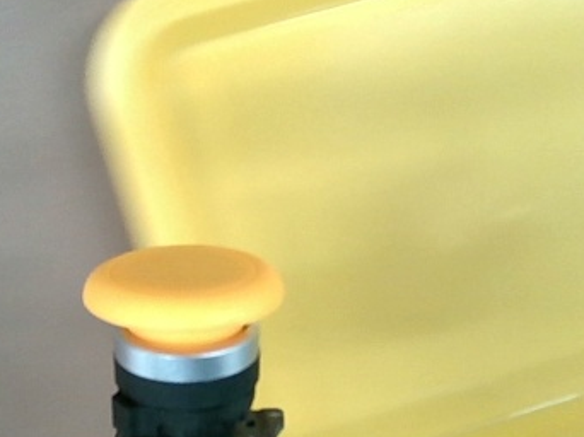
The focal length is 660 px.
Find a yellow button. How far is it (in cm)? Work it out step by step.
Pixel: (183, 297)
Opposite edges: (84, 299), (280, 299)
Size in the image = 280 - 84 = 196 px
Real size ~ 3.9 cm
Distance from the camera = focal length * real size / size in the image = 660 * 3.9 / 196 = 13.1 cm
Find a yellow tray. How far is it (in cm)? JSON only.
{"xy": [485, 118], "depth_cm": 29.7}
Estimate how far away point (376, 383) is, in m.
0.327
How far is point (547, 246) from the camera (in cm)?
31.9
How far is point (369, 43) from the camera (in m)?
0.282
